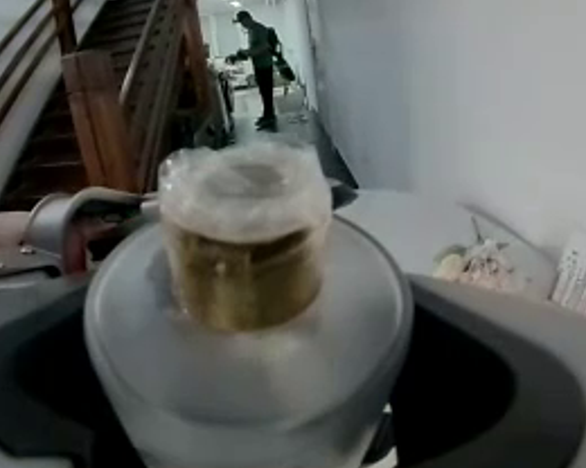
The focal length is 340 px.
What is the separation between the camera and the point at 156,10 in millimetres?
1705

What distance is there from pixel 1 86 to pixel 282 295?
2.886m

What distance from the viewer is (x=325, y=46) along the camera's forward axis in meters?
2.614

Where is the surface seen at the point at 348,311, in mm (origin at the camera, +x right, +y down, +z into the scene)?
(14, 20, 90)

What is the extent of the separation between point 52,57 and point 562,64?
3.452 m

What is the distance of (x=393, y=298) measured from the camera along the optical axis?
9.3 cm

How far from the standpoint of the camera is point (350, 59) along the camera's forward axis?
1946 mm

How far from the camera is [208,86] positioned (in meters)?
2.808

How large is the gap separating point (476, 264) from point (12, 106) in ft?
9.534

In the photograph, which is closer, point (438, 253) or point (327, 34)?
point (438, 253)

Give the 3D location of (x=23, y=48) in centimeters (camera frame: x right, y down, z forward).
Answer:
(-216.2, -130.7, 193.0)

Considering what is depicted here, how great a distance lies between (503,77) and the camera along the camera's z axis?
623 mm

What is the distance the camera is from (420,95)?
107.9 cm

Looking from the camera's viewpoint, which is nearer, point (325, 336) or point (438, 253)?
point (325, 336)

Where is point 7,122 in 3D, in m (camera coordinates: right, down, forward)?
(-2.089, -0.654, 1.921)

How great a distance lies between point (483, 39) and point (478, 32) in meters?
0.023

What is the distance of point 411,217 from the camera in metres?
0.854

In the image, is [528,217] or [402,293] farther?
[528,217]

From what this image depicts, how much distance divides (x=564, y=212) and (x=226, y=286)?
70.2 centimetres

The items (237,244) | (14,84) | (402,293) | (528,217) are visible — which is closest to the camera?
(237,244)

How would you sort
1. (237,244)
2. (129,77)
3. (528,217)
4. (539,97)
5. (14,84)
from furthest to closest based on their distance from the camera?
(14,84)
(129,77)
(528,217)
(539,97)
(237,244)

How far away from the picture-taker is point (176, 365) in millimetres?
77

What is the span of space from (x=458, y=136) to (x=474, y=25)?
322 millimetres
